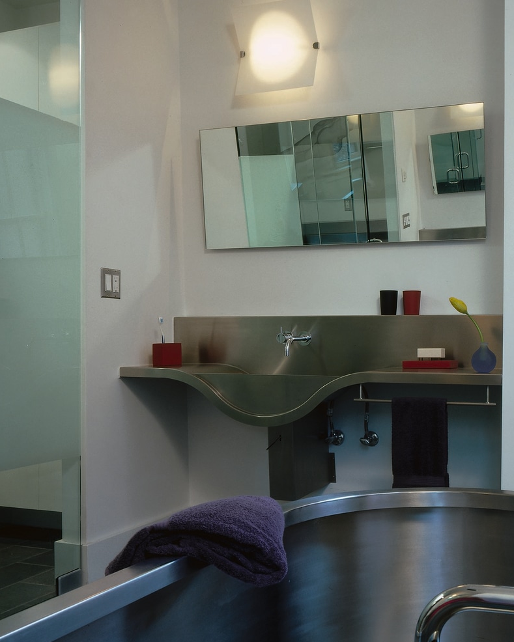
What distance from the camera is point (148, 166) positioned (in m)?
3.63

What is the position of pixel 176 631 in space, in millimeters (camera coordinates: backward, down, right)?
(-1288, 479, -122)

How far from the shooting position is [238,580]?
1413 mm

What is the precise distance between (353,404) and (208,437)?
2.52ft

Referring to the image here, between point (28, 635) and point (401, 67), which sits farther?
point (401, 67)

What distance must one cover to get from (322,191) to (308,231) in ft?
0.62

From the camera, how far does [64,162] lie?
10.2ft

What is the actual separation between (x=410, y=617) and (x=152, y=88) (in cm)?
269

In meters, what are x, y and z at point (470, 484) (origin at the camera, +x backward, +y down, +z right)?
(-3.35, 0.69, 0.90)

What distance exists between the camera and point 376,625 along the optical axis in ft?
5.68

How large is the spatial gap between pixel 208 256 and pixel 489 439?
1546 millimetres

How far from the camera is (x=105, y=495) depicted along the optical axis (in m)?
3.34

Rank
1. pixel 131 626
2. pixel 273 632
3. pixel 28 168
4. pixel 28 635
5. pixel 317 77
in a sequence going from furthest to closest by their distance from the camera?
pixel 317 77 → pixel 28 168 → pixel 273 632 → pixel 131 626 → pixel 28 635

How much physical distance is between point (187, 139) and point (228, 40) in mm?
513

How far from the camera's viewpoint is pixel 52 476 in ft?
10.3

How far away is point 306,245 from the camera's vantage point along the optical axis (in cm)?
358

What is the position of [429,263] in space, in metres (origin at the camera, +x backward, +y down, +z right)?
(-3.37, -0.25, 0.74)

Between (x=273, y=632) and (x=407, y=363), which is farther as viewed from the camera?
(x=407, y=363)

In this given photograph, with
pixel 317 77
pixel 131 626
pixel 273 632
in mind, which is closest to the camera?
pixel 131 626

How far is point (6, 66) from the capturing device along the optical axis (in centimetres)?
284

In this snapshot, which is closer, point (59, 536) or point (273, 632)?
point (273, 632)

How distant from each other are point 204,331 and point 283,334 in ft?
1.44

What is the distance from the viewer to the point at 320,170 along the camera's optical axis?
11.5ft
